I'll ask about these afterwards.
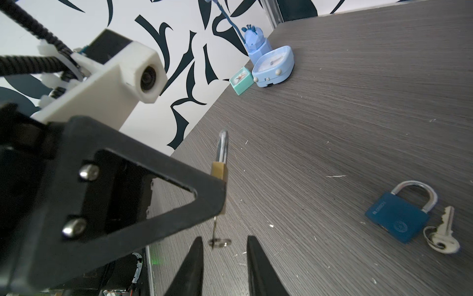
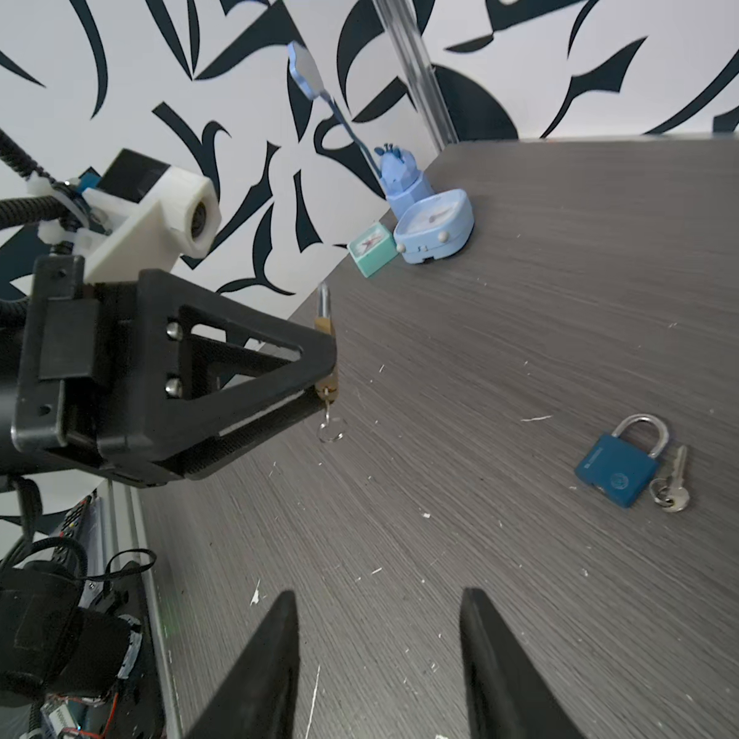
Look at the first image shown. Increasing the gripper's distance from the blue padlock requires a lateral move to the left.
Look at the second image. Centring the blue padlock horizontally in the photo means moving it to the left.
